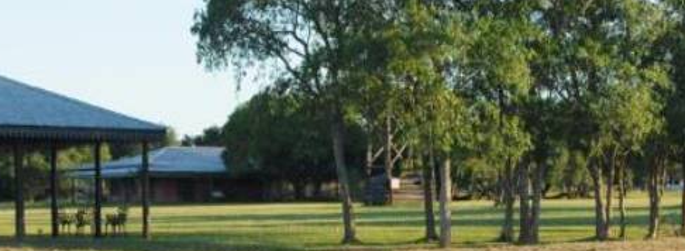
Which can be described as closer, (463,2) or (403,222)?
(463,2)

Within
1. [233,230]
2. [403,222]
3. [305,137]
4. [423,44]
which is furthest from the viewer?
[305,137]

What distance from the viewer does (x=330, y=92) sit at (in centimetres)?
3541

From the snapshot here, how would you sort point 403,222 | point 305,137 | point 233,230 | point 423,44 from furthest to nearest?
point 305,137
point 403,222
point 233,230
point 423,44

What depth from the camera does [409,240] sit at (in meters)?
37.4

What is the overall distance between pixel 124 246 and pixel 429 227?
7.93 m

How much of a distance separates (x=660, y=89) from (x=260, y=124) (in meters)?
15.9

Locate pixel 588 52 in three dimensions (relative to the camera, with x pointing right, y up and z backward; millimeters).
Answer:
(5082, 1498, -34357)

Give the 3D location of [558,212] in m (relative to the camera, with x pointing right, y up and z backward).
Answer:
(7.45, -2.99, -57.10)

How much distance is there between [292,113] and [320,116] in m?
0.71

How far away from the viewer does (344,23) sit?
35267 millimetres

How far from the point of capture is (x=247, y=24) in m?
35.2

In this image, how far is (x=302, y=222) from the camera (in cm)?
4846

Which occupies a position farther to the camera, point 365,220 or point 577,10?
point 365,220

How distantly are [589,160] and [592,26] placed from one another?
335 cm

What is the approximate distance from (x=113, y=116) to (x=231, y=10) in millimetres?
3383

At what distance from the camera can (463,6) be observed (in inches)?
1396

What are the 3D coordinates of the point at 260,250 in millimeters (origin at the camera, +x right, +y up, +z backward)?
(-1634, -2472, -32772)

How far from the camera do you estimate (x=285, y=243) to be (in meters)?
35.7

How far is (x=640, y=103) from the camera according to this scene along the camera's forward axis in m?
34.8

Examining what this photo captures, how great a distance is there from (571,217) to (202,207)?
23358mm

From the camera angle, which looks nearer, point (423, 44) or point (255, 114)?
point (423, 44)

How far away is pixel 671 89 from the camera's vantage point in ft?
120
